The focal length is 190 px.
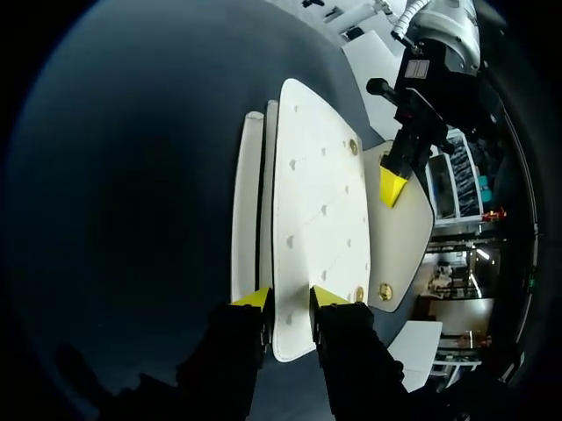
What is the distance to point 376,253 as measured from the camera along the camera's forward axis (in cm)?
18.8

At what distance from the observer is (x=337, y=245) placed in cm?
14.9

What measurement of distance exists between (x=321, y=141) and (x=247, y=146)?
0.065 m

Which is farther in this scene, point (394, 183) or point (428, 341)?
point (428, 341)

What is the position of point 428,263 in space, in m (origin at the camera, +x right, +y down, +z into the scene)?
(2.671, 0.878, 2.800)

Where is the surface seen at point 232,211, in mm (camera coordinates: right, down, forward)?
(-46, -5, 142)

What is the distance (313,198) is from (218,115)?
0.112m

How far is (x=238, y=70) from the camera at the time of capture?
0.154m

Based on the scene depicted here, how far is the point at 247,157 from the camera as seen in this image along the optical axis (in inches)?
5.90

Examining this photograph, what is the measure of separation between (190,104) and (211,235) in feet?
0.372

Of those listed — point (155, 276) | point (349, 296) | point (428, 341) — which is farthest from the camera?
point (428, 341)

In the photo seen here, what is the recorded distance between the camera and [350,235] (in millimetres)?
164

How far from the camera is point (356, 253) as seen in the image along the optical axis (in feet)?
0.552

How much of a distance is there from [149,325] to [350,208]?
19.5 centimetres

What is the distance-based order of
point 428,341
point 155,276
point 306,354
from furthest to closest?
1. point 428,341
2. point 306,354
3. point 155,276

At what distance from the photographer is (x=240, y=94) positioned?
0.154m

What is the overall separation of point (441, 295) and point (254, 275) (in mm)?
4223

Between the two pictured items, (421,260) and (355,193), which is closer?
(421,260)

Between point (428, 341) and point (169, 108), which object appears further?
point (428, 341)

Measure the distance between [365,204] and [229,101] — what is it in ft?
0.577

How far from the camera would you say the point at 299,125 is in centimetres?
12.9

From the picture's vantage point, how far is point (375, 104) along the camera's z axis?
0.360 metres

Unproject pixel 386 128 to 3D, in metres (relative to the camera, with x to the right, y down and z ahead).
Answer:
(0.243, -0.227, 0.386)
